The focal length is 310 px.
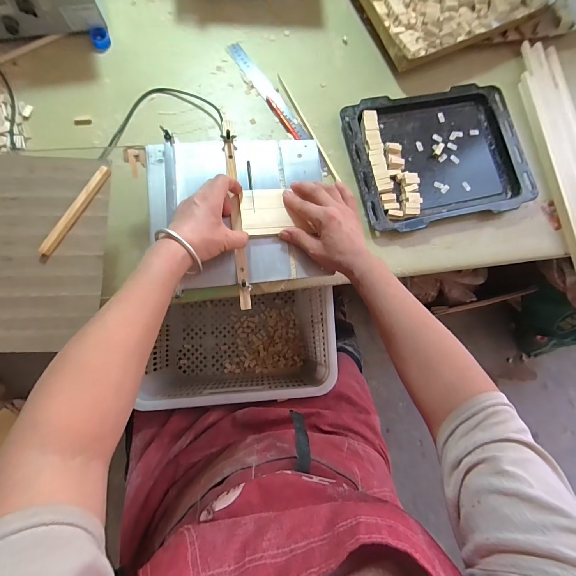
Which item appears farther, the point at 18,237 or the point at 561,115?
the point at 561,115

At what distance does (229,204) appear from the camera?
1.505ft

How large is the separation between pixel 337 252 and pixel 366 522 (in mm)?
291

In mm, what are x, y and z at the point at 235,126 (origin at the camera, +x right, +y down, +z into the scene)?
(-102, -312, 593)

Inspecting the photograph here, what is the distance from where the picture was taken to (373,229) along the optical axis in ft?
1.924

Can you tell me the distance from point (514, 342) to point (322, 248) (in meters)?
1.328

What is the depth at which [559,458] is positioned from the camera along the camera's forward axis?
50.22 inches

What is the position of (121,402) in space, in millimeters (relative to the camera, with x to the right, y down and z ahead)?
(-152, 104, 280)

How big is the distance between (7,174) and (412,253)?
670 mm

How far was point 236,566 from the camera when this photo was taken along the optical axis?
0.222 meters

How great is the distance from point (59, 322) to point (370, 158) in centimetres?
58.1

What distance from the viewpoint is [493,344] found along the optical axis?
51.91 inches

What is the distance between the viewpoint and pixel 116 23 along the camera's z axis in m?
0.596

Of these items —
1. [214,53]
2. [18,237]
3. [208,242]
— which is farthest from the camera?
[214,53]

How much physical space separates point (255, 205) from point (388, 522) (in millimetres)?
400

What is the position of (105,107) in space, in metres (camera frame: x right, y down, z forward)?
(-0.335, -0.332, 0.565)

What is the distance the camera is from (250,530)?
0.252 metres

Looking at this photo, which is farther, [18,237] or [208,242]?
[18,237]

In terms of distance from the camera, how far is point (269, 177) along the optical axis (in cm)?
48.8

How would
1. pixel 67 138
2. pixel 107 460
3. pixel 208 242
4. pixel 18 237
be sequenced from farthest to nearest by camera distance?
pixel 67 138 > pixel 18 237 > pixel 208 242 > pixel 107 460

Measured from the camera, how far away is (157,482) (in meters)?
0.471

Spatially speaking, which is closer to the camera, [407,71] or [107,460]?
[107,460]

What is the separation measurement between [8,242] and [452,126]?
811 mm
